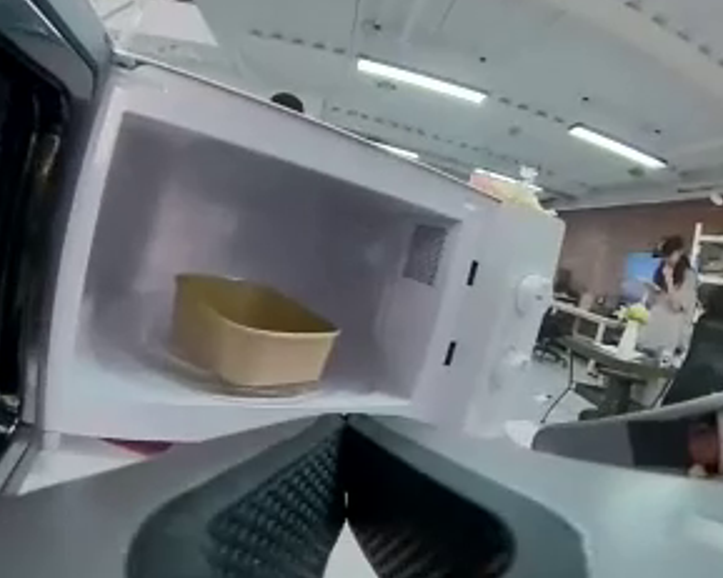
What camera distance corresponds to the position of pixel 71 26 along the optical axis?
0.098 m

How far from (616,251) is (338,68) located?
3.959 meters

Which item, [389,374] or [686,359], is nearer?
[389,374]

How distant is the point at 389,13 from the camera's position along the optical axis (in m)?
2.679

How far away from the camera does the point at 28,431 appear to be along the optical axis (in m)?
0.159

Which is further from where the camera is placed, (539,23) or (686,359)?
(539,23)

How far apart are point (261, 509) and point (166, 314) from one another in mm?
366

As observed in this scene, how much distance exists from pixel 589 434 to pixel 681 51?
327.4 cm

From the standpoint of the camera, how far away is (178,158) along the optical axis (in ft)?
1.394

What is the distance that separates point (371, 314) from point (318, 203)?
0.198m

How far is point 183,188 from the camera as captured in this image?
44.3cm

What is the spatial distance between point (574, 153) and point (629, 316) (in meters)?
2.765

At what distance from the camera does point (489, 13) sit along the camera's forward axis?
7.637ft

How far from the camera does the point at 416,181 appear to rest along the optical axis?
29.0 centimetres

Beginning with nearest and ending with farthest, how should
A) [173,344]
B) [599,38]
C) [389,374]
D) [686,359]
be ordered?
[173,344], [389,374], [686,359], [599,38]

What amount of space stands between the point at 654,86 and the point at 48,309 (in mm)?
3975

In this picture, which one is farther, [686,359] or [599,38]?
[599,38]

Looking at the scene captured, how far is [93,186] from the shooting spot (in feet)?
0.581

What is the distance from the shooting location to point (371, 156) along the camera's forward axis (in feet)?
0.865

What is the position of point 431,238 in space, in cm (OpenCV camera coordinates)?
(6.7, -4.7, 35.7)

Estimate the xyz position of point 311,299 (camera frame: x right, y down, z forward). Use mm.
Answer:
(-71, 15, 534)

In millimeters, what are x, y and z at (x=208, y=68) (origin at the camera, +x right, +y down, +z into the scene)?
(-1799, -2552, 3761)

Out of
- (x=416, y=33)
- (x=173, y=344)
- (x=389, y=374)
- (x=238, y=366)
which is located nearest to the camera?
(x=238, y=366)
